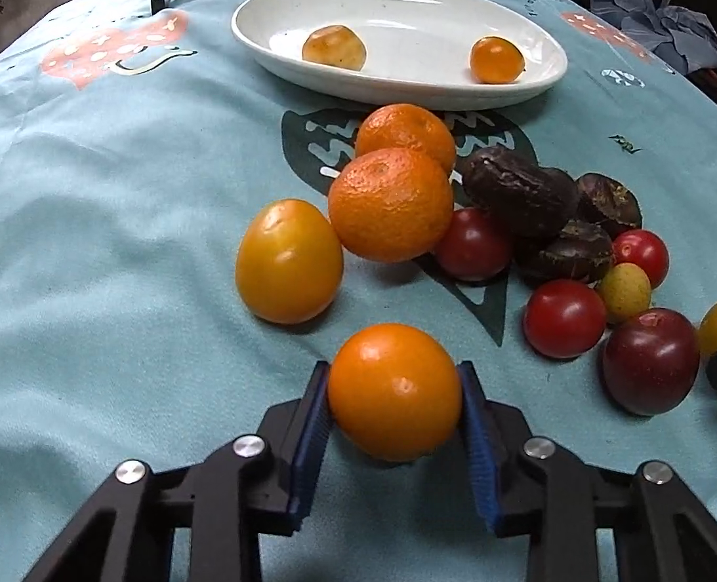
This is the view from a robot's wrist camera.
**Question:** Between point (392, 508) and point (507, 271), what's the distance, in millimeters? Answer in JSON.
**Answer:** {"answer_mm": 104}

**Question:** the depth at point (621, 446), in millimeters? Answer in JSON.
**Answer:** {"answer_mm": 117}

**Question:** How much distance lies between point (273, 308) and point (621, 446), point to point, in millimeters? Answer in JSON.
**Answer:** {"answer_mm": 133}

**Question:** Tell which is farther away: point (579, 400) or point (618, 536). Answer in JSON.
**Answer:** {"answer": "point (579, 400)"}

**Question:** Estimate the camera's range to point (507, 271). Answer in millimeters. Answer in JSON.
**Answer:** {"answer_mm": 159}

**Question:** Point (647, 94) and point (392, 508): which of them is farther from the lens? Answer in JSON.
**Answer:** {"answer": "point (647, 94)"}

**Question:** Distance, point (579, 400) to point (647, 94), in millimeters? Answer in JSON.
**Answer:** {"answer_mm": 324}

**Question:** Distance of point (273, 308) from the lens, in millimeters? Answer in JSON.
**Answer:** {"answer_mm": 126}

